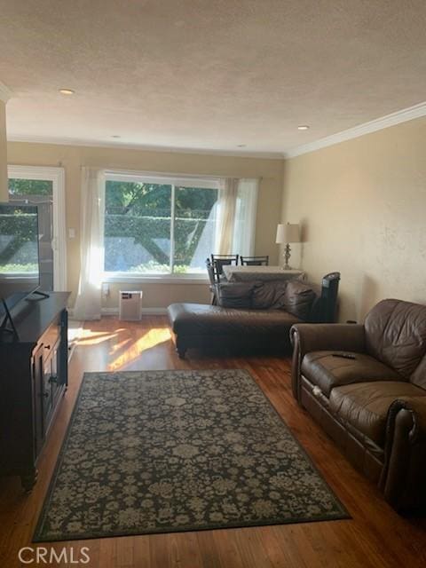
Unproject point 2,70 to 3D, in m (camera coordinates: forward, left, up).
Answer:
(2.89, 1.47, 1.49)

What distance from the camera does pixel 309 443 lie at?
2902 mm

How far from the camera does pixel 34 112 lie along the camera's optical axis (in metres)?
4.17

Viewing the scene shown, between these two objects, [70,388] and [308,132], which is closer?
[70,388]

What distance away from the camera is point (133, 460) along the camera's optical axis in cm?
259

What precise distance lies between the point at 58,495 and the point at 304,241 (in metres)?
4.40

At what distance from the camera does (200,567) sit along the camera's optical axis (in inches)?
71.9

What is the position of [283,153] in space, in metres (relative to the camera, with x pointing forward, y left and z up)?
(6.37, -1.09, 2.00)

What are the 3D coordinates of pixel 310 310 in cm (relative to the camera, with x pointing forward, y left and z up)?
(473, -111, -30)

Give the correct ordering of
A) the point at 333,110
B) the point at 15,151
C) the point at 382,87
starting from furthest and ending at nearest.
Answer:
the point at 15,151
the point at 333,110
the point at 382,87

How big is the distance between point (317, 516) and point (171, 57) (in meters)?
2.78

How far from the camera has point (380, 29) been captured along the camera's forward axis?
6.88 feet

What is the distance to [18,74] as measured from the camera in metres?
2.96

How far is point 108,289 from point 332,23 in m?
5.00

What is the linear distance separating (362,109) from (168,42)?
2.01m

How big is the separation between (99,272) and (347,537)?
493cm

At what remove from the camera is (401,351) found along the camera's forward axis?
3078 mm

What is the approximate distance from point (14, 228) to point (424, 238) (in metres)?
3.11

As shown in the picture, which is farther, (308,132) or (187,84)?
(308,132)

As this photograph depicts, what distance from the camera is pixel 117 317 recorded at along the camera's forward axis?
629cm

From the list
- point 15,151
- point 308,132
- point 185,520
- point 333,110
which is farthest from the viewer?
point 15,151

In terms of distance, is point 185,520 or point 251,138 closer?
point 185,520

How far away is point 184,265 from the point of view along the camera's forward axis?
6.60m
